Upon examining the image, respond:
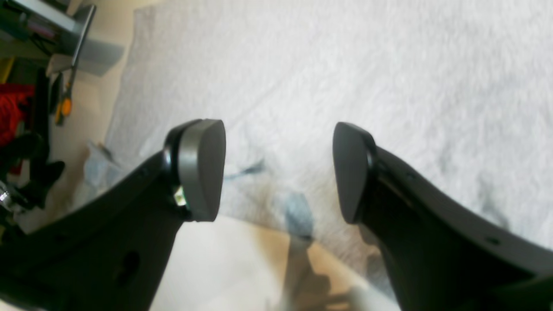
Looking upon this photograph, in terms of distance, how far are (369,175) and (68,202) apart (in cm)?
69.5

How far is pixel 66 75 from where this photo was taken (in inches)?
28.93

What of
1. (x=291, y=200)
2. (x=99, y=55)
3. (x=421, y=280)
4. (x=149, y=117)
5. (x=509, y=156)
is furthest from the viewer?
(x=99, y=55)

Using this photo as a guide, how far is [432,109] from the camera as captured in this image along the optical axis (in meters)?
0.19

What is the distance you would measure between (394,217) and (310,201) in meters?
0.16

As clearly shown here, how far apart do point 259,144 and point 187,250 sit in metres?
0.17

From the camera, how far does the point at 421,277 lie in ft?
0.21

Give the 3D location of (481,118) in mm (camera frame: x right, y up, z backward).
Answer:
(152, 28, -174)

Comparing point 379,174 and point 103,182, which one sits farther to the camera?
point 103,182

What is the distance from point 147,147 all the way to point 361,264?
37.6 centimetres

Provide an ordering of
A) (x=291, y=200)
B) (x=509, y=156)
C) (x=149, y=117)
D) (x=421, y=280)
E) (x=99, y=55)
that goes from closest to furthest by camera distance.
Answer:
(x=421, y=280)
(x=509, y=156)
(x=291, y=200)
(x=149, y=117)
(x=99, y=55)

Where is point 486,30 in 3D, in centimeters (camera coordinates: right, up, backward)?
(16.4, 9.8, -18.2)

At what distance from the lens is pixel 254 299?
244mm

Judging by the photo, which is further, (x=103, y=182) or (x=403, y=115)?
(x=103, y=182)

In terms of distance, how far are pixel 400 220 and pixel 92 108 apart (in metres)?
0.72

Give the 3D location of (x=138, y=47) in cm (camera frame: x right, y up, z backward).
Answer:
(-29.4, 23.1, -50.2)

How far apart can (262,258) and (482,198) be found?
0.20 metres

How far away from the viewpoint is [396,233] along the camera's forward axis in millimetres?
73

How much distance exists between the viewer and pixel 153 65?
45.2 centimetres

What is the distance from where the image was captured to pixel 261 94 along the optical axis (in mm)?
293

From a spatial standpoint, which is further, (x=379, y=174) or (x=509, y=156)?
(x=509, y=156)

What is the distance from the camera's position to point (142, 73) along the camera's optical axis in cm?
47.0

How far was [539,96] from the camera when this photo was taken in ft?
0.52
